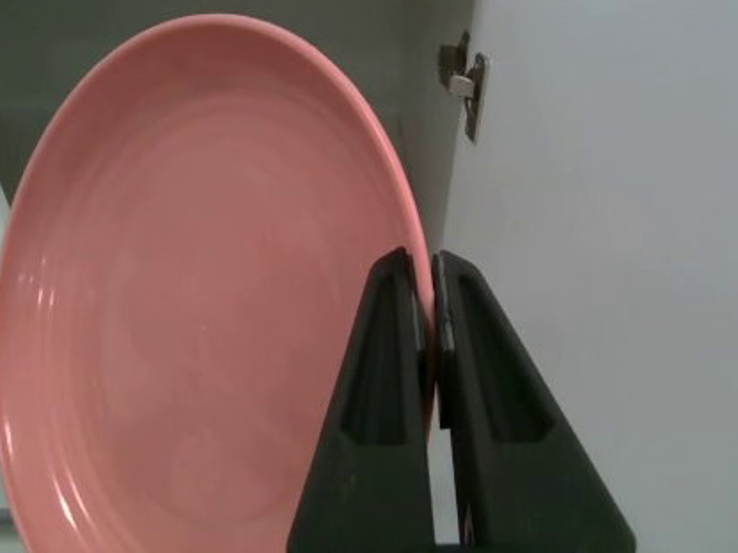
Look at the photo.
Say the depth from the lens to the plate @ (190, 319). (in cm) Roughly 17.5 cm
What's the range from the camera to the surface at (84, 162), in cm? Roughly 17.5 cm
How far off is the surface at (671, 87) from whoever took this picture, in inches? Roughly 9.0 in
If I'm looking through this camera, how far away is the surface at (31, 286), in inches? Roughly 7.3 in
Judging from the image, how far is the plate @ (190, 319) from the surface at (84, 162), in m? Roughly 0.057 m
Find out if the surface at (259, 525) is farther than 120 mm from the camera Yes
